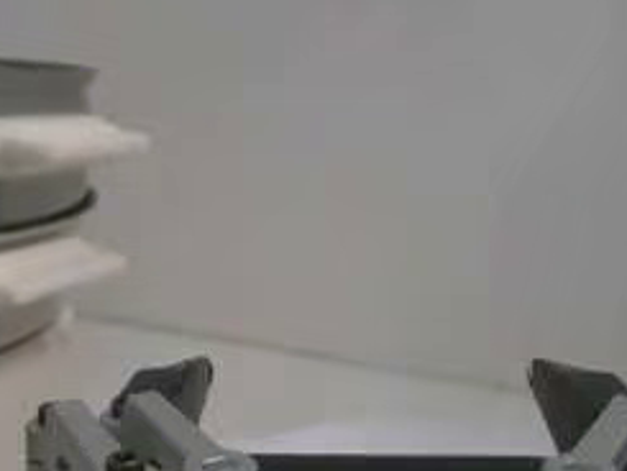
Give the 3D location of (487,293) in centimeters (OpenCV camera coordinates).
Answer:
(13.3, 4.3, 64.1)

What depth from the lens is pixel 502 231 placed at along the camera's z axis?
2.062 ft

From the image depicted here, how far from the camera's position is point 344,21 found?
0.631 m

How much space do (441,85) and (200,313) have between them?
0.900 ft

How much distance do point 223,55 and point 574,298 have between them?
330mm

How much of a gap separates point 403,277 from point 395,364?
71 millimetres

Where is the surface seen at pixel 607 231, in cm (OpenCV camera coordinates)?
(21.5, -0.3, 60.8)

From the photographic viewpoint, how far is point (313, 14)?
637 millimetres

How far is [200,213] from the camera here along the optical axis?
2.278 ft

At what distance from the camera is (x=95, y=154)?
0.375 metres

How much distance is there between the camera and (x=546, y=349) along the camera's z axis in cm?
63.6

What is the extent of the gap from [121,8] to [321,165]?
211 millimetres

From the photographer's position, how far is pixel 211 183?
68.7 cm

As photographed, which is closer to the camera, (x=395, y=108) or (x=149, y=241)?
(x=395, y=108)

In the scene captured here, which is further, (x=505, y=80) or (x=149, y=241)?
(x=149, y=241)

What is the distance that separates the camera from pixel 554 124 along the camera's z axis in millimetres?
603

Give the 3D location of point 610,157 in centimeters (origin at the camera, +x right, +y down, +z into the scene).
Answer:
(21.4, -5.7, 59.7)

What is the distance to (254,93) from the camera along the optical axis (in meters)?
0.662

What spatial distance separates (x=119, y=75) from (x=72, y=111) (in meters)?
0.295

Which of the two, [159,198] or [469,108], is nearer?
[469,108]

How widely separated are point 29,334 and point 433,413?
289 millimetres
